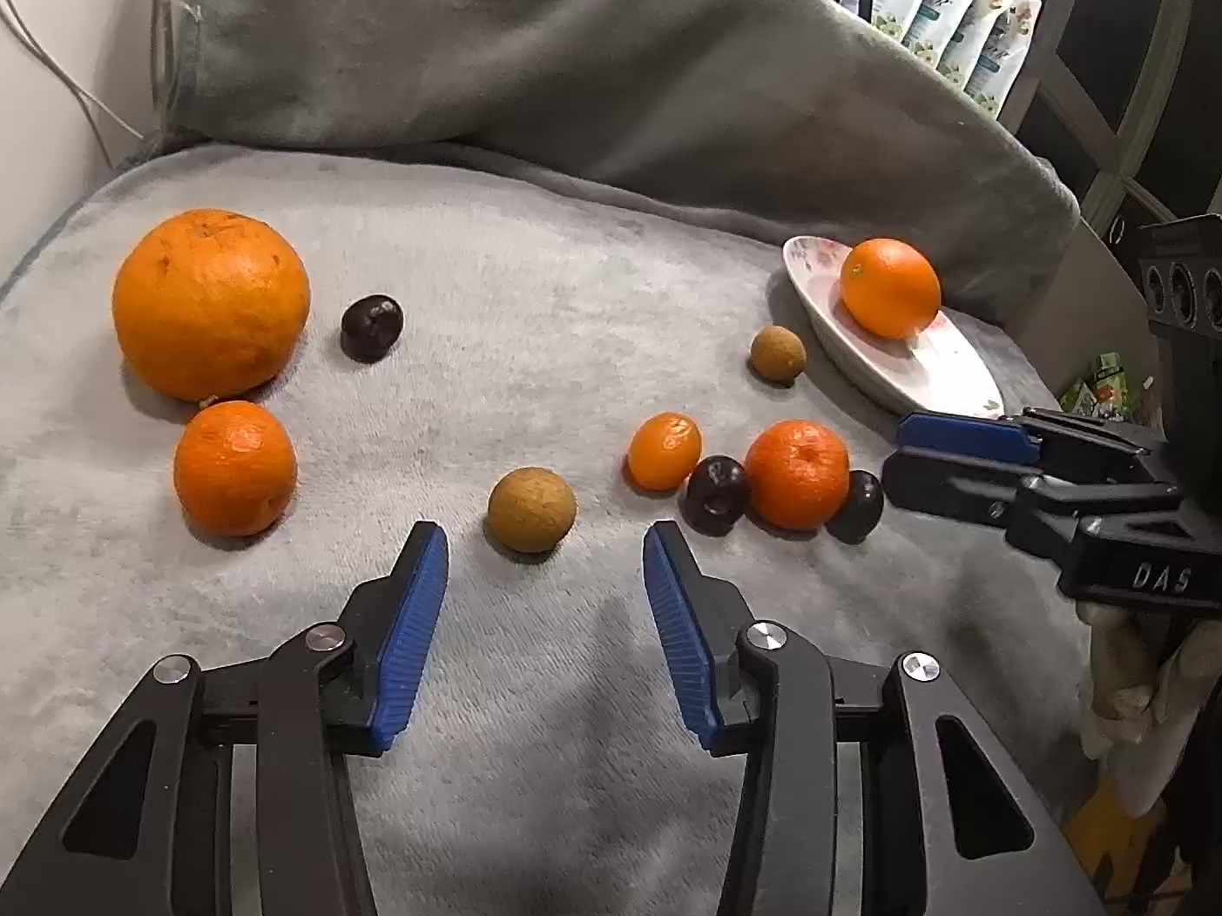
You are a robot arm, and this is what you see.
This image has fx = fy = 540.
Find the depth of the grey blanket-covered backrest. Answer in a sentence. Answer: The depth of the grey blanket-covered backrest is 25.6 cm.
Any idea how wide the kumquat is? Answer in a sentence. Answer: The width of the kumquat is 2.3 cm.
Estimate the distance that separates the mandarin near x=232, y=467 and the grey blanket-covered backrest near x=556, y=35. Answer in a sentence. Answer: The estimated distance from the grey blanket-covered backrest to the mandarin is 27.7 cm.
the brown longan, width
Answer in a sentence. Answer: To grasp the brown longan, the gripper must open about 2.4 cm.
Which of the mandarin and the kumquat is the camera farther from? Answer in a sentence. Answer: When the mandarin and the kumquat are compared by camera distance, the farther is the kumquat.
